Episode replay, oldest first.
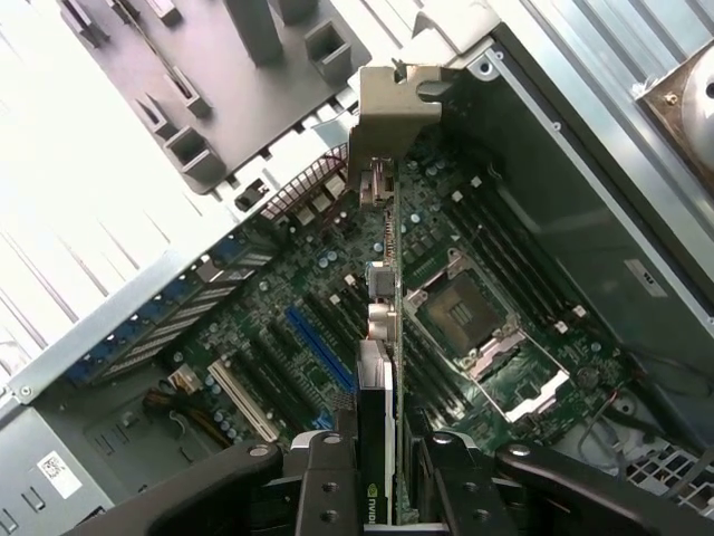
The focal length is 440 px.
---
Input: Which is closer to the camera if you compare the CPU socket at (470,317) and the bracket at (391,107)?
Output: the bracket
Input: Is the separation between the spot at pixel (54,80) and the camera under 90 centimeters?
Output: yes
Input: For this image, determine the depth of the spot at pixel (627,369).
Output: 39 centimeters
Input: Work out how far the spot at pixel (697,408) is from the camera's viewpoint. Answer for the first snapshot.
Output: 33 centimeters
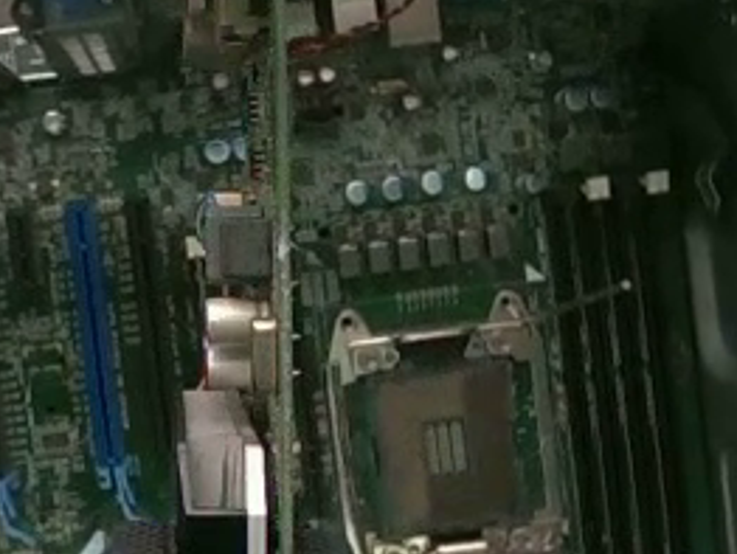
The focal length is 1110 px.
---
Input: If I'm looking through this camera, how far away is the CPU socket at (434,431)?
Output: 40 centimeters
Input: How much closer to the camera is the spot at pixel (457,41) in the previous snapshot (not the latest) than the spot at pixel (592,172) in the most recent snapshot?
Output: 16 centimeters
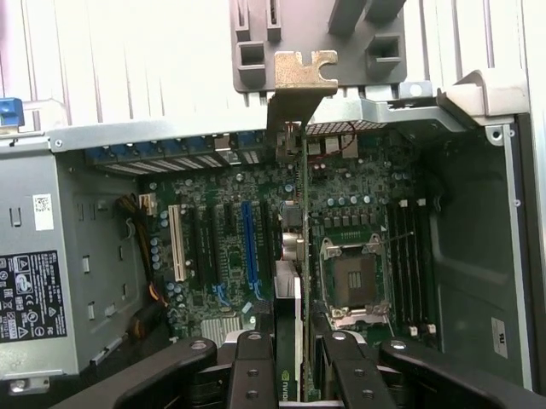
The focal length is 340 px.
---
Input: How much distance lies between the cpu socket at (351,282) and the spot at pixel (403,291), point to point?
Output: 6 centimeters
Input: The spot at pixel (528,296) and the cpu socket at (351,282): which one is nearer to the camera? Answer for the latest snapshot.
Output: the spot at pixel (528,296)
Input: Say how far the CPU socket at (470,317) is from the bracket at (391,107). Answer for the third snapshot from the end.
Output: 28 centimeters
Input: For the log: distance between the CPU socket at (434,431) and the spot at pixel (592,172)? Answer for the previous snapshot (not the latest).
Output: 10 centimeters
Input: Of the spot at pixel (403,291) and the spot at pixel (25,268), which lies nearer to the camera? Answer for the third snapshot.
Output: the spot at pixel (25,268)
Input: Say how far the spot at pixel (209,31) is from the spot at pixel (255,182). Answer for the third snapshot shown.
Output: 20 centimeters
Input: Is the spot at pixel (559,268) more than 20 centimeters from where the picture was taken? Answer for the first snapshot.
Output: yes
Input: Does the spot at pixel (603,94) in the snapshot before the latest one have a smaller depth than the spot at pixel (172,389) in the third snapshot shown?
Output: no
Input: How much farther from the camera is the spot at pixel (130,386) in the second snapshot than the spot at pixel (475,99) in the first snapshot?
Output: 8 centimeters
